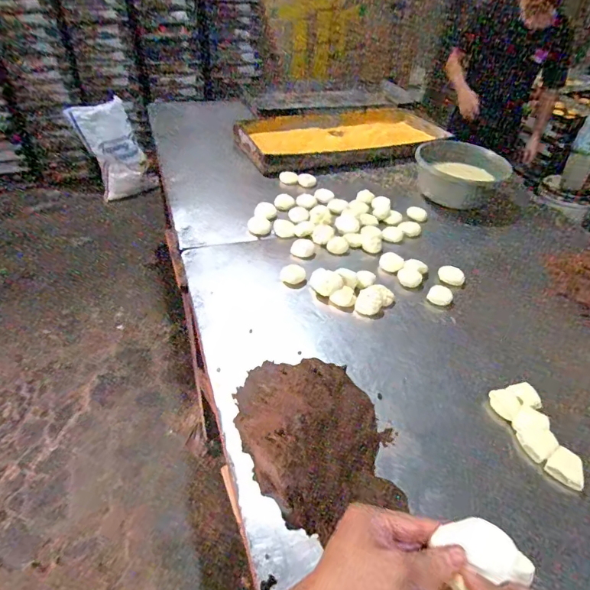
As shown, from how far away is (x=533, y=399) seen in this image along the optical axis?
2.602ft

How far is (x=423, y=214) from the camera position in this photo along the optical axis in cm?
129.1

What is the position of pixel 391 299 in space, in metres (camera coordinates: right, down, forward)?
(0.219, 0.011, 0.965)

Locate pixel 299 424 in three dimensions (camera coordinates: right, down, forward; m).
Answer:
(0.007, 0.194, 0.637)

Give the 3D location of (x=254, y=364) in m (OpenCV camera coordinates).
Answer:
(-0.078, 0.136, 0.827)

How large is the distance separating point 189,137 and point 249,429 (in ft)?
4.203

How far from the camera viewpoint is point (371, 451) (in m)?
0.685

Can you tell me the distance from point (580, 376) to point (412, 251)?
1.550ft

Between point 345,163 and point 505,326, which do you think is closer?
point 505,326

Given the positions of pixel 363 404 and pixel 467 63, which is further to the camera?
pixel 467 63

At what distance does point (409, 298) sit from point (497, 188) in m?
0.584

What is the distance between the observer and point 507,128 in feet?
7.073

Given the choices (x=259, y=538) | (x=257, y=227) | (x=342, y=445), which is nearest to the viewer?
(x=259, y=538)

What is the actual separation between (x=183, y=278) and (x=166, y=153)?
72.4 cm

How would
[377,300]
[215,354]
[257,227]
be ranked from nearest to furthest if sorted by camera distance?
[215,354]
[377,300]
[257,227]

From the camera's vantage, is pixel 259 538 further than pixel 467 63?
No

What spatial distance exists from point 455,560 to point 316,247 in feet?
2.828

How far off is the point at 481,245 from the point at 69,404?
1.058 m

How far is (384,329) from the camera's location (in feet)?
3.050

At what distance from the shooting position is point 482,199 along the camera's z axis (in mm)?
1346

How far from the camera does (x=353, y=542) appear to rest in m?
0.296

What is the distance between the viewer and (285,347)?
863mm

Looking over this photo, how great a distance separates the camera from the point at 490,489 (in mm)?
681
